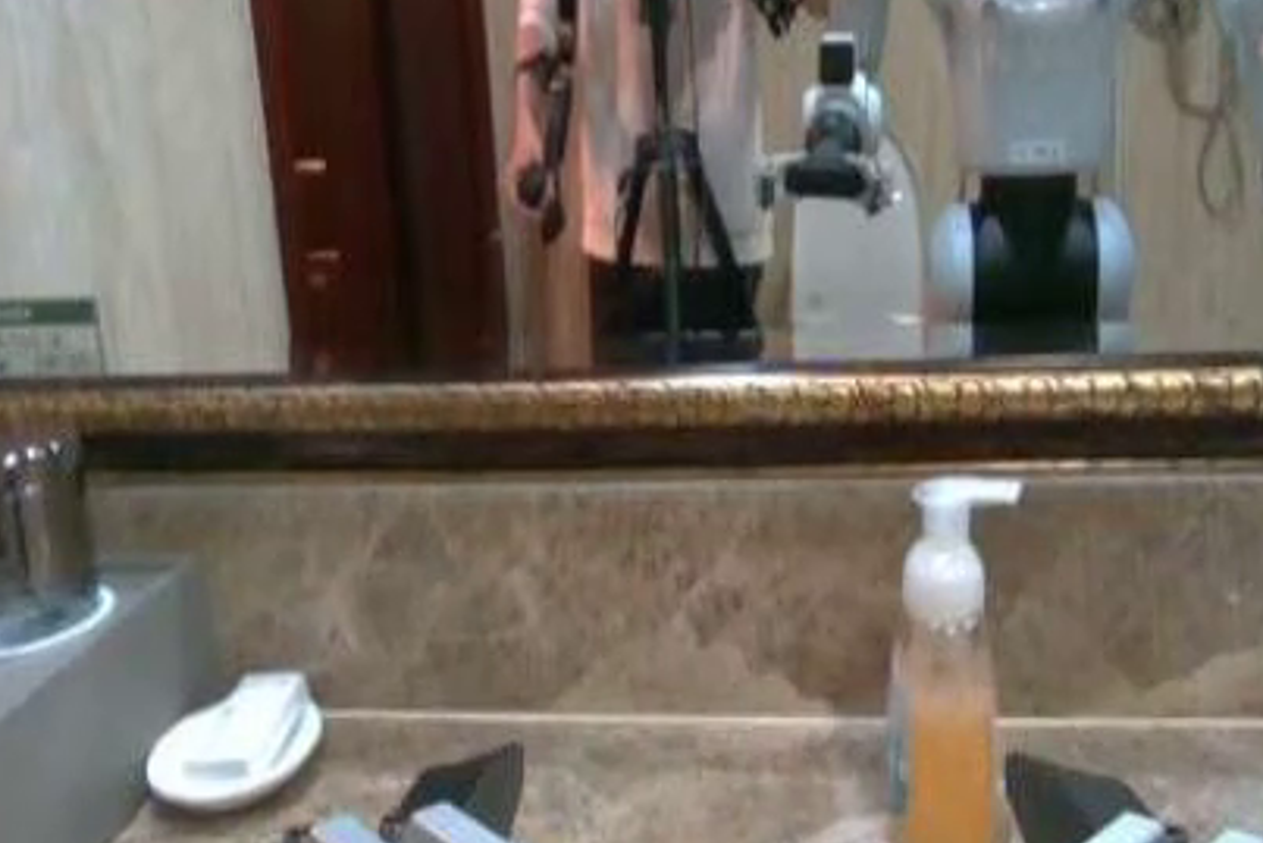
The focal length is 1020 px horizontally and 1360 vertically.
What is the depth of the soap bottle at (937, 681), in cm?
50.0
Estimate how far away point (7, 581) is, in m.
0.59
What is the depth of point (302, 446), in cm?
64.4
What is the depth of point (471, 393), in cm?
62.4
